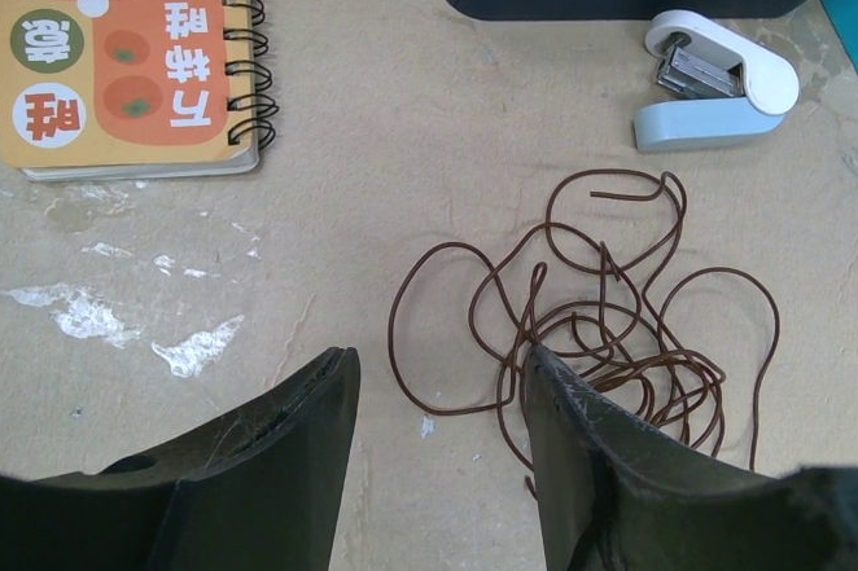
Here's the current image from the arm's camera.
1. Which side of the spiral notebook, right or left as the camera sees it, would you poke so that it slides farther from the white-grey stapler?
Right
2. Does nudging the spiral notebook on its right side, as the camera sees it, move it closer or farther, relative to the white-grey stapler?
Farther
